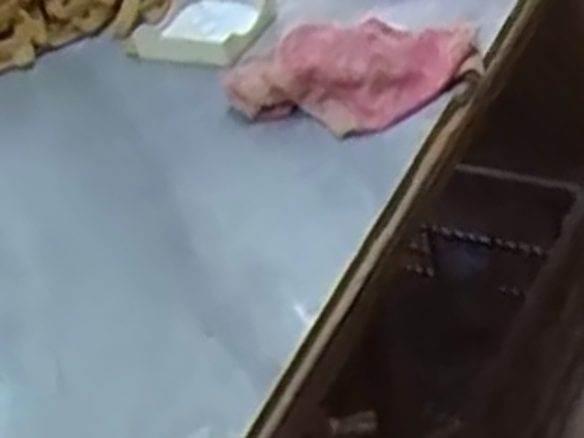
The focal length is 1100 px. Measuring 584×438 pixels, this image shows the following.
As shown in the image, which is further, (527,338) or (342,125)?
(527,338)

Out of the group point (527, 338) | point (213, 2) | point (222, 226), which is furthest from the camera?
point (527, 338)

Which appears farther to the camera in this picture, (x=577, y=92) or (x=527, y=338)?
(x=577, y=92)

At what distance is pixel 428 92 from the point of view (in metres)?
0.642

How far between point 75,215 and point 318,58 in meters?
0.160

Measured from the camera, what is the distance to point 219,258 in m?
0.566

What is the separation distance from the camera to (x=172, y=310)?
540mm

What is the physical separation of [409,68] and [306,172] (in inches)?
3.78

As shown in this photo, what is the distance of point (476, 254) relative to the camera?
127.4 cm

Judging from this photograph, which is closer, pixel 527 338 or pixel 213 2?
pixel 213 2

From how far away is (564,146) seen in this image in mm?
1397

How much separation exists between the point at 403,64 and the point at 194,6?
19.3cm

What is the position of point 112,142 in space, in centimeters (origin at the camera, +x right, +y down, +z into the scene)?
(-10.5, -4.5, 67.0)

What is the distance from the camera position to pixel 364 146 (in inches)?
24.37

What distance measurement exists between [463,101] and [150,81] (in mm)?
209

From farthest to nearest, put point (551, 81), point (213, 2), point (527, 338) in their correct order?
point (551, 81)
point (527, 338)
point (213, 2)

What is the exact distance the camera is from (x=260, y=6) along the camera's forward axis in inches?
29.85

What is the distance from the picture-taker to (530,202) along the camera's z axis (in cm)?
134.5

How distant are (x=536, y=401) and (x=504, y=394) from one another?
0.053 metres

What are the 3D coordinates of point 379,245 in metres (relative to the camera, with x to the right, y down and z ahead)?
(0.045, 0.014, 0.570)

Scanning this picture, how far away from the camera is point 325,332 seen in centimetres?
52.3

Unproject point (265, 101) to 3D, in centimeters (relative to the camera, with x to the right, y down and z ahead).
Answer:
(-1.5, -6.8, 64.8)

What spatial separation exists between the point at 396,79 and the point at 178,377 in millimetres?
227
